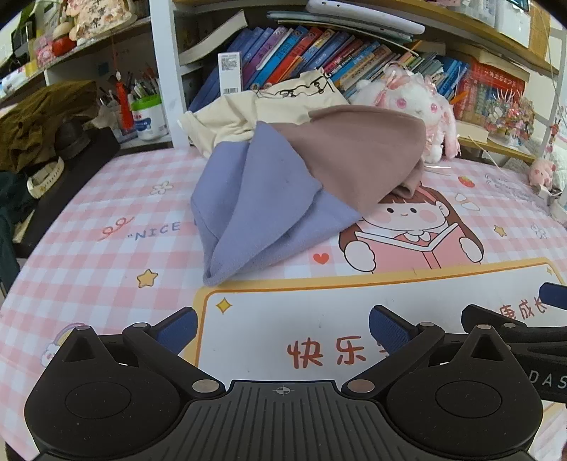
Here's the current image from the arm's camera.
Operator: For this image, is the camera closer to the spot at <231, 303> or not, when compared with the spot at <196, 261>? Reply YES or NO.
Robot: YES
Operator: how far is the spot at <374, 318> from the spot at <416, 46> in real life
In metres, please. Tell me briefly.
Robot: Looks like 0.592 m.
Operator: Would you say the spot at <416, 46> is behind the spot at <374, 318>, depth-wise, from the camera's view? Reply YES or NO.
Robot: YES
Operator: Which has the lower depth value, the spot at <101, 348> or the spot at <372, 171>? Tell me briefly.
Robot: Closer: the spot at <101, 348>
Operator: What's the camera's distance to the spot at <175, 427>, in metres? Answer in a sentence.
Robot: Its depth is about 0.044 m.
